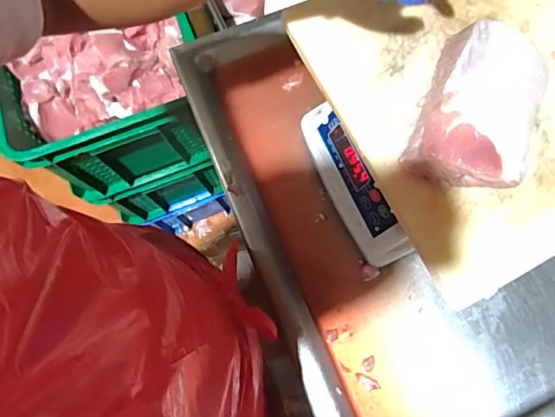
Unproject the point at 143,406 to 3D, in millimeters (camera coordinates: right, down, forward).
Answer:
(-64, 96, 236)

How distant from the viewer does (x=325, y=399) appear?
54.5cm

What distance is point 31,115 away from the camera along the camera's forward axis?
0.89 meters

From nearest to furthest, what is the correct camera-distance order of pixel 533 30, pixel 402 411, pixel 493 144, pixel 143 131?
pixel 493 144 < pixel 533 30 < pixel 402 411 < pixel 143 131

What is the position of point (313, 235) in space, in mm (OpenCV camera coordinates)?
(52, 37, 630)

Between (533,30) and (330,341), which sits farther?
(330,341)

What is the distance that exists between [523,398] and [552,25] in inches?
18.01

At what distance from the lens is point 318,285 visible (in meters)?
0.61

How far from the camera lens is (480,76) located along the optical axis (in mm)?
420

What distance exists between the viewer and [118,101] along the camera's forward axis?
2.916 feet

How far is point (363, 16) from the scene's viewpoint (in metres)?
0.51

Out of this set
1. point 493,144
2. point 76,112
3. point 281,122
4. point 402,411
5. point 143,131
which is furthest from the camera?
point 76,112

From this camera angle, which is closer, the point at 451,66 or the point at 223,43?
the point at 451,66

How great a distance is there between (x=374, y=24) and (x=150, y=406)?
45.1 centimetres

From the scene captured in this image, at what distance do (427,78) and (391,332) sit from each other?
1.068ft

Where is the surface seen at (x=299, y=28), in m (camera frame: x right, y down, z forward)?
(0.026, -0.208, 0.509)

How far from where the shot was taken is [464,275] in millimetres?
419

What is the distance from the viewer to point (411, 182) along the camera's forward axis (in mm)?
448

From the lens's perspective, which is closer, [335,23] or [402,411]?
[335,23]

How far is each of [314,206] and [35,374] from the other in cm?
47.6

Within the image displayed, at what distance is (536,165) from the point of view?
1.456 ft

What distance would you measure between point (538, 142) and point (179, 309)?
39.2 centimetres
